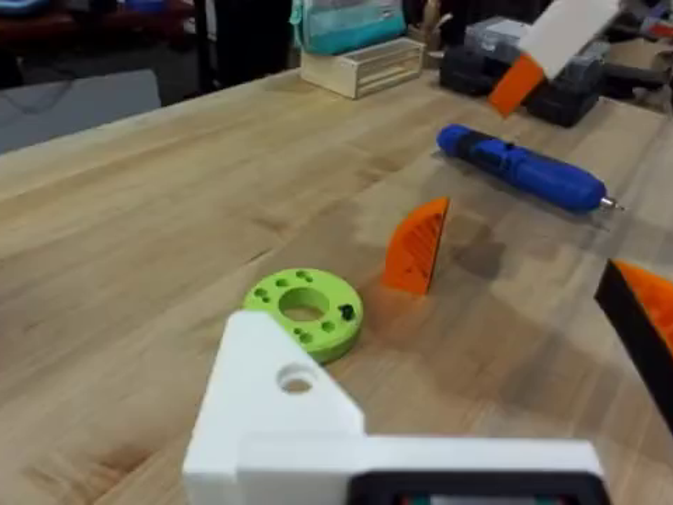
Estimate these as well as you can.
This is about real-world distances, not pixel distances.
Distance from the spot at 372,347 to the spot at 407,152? It's about 0.338 m.
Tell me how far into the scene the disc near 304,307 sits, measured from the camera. Somewhere near 0.404 m.
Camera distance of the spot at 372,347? Estimated at 0.382 m.
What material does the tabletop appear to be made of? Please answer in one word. Wood
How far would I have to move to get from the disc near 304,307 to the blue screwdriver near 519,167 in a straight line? Best guess: 0.318 m.
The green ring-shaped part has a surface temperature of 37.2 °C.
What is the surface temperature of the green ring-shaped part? 37.2 °C
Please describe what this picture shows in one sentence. A green ring-shaped part with holes, a small orange wedge-shaped piece and a blue screwdriver-like tool rest on a workbench, with parts of a gripper in the foreground and containers in the background.
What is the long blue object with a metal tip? A screwdriver-like tool
